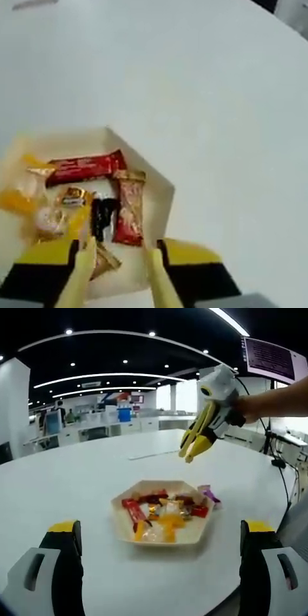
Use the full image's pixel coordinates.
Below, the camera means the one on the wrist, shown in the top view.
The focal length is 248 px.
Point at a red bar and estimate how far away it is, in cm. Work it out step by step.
Location: (85, 165)
Edge pixels: (53, 173), (124, 162)
Apparent span = √((124 - 53)² + (173 - 162)²) = 72 px
Actual span ≈ 8.3 cm
Depth = focal length · actual span / apparent span = 248 · 8.3 / 72 = 28.6 cm
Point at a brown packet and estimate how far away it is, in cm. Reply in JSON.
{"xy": [103, 260], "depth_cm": 20.8}
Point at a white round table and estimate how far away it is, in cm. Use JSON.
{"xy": [242, 104], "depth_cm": 41.1}
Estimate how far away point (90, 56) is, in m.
0.472
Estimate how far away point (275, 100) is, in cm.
43.2
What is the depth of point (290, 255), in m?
0.226
